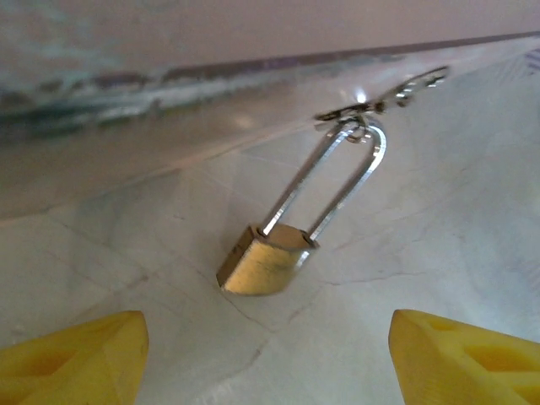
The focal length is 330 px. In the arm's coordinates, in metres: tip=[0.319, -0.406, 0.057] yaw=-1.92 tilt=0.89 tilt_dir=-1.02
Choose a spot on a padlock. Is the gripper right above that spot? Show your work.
Padlock: at (272, 249)
Spot straight below the gripper: (210, 317)
Error right in the image ≈ 0.008 m
Error up in the image ≈ 0.023 m
Image right, in the arm's axes = (cos(yaw), sin(yaw)) = (cos(-1.92), sin(-1.92)) = (-0.342, -0.940)
Image up, in the arm's axes = (-sin(yaw), cos(yaw)) = (0.940, -0.342)
Move = error right × image right + error up × image up = 0.008 × (-0.342, -0.940) + 0.023 × (0.940, -0.342) = (0.019, -0.015) m
Target = tip + move = (0.319, -0.406) + (0.019, -0.015) = (0.338, -0.421) m
Length of the move = √(0.019² + (-0.015)²) = 0.024 m
Lined up (within 0.02 m)? 0.024 ≥ 0.02, so no
